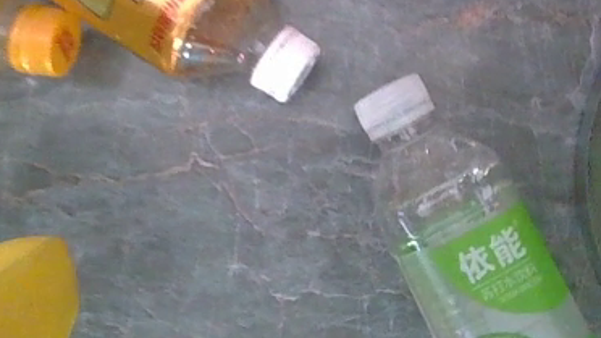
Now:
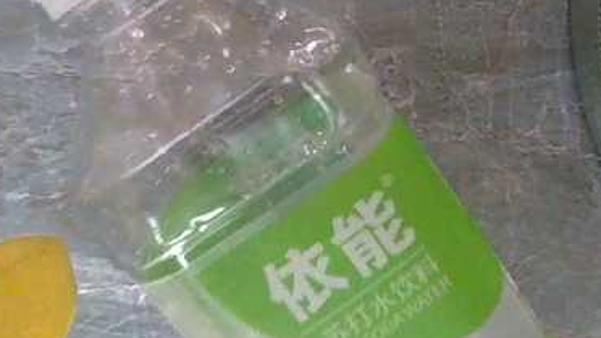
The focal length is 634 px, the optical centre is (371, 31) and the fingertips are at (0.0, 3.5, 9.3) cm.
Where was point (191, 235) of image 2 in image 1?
[429, 233]
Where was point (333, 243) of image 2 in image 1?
[490, 247]
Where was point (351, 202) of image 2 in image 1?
[499, 229]
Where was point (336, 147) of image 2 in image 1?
[493, 204]
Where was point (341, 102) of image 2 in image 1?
[497, 186]
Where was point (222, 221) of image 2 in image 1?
[443, 229]
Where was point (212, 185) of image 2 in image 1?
[440, 213]
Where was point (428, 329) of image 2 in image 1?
[529, 300]
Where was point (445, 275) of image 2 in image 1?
[539, 274]
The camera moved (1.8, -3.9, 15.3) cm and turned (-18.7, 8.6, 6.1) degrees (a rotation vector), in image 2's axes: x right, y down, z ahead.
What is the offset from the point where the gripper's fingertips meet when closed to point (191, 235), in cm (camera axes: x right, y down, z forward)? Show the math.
In image 1: (429, 233)
Lens distortion: small
Corrected for the turn = (429, 233) rotated by (18.7, -8.6, -6.1) degrees = (342, 17)
Shift in y = 17 − 235 = -218 px
Pixels from centre = 17 − 31 = -14 px
Depth = (focal length × move down − pixels from centre × move ahead) / shift = (634 × (-3.9) − (-14) × 15.3) / (-218) = (-2472.6 − (-214.2)) / (-218) = -2258.4 / (-218) = 10.4 cm
Right of the camera = (x − centre x) × depth / focal length = (191 − 371) × 10.4 / 634 = -3.0 cm
Down from the camera = (y − centre y) × depth / focal length = (235 − 31) × 10.4 / 634 = 3.3 cm
Offset = (right, down, depth) − fingertips = (-3.0, 3.3, 10.4) − (0.0, 3.5, 9.3) = (-3.0, -0.2, 1.1) cm
Between the fingers? maybe
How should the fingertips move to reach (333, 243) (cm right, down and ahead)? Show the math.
In image 1: (490, 247)
Lens distortion: small
Corrected for the turn = (490, 247) rotated by (18.7, -8.6, -6.1) degrees = (399, 23)
Shift in y = 23 − 243 = -220 px
Pixels from centre = 23 − 31 = -8 px
Depth = (focal length × move down − pixels from centre × move ahead) / shift = (634 × (-3.9) − (-8) × 15.3) / (-220) = (-2472.6 − (-122.4)) / (-220) = -2350.2 / (-220) = 10.7 cm
Right of the camera = (x − centre x) × depth / focal length = (333 − 371) × 10.7 / 634 = -0.6 cm
Down from the camera = (y − centre y) × depth / focal length = (243 − 31) × 10.7 / 634 = 3.6 cm
Offset = (right, down, depth) − fingertips = (-0.6, 3.6, 10.7) − (0.0, 3.5, 9.3) = (-0.6, 0.1, 1.4) cm
Between the fingers? maybe
